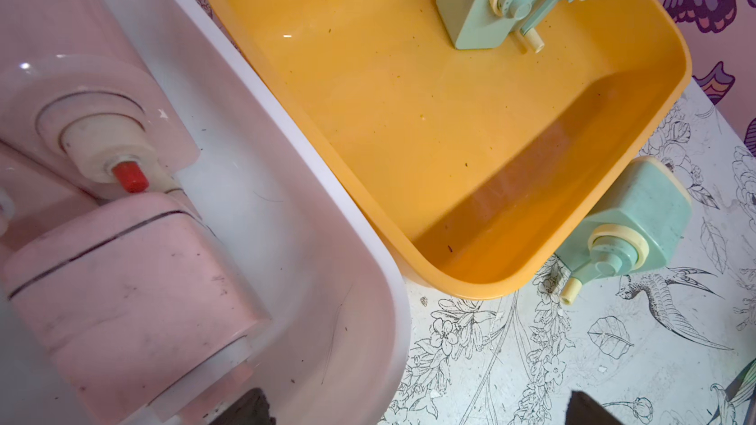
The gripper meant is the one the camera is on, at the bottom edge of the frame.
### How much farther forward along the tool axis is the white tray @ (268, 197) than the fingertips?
12.3 centimeters or so.

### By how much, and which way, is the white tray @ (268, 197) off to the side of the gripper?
It's 9.6 centimeters to the left.

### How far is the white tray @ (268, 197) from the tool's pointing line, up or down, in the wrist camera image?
A correction of 2.0 centimeters up.

